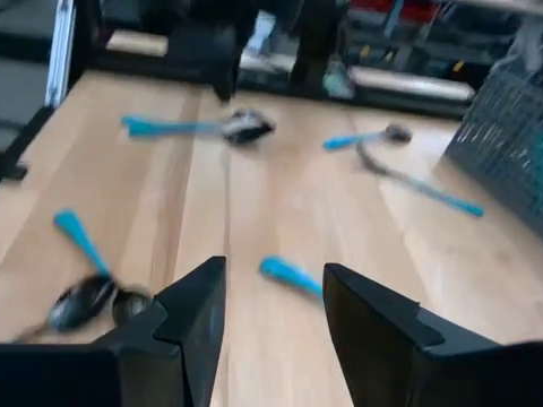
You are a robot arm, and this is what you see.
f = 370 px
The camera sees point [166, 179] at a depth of 15.6 inches.
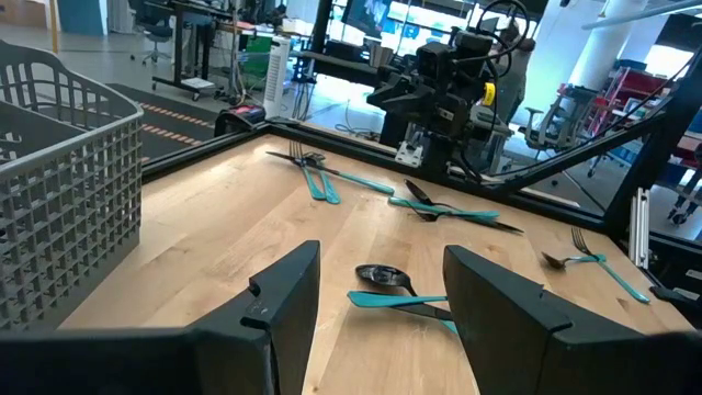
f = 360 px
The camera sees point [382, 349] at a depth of 11.7 inches.
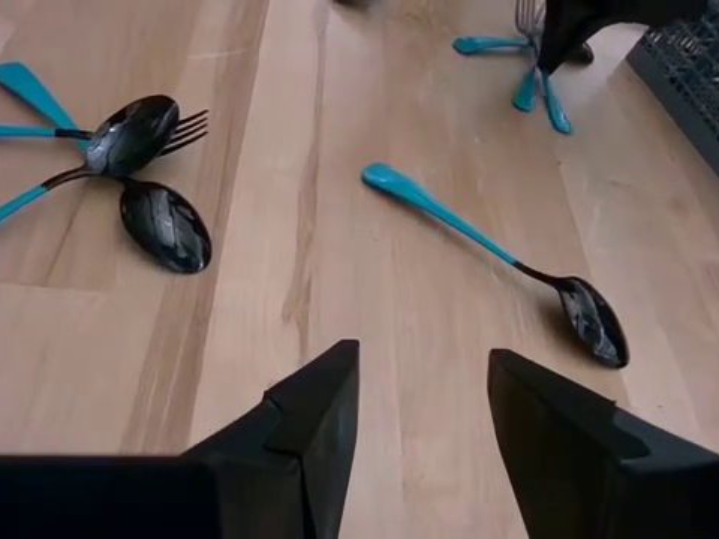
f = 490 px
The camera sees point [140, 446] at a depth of 7.8 inches.
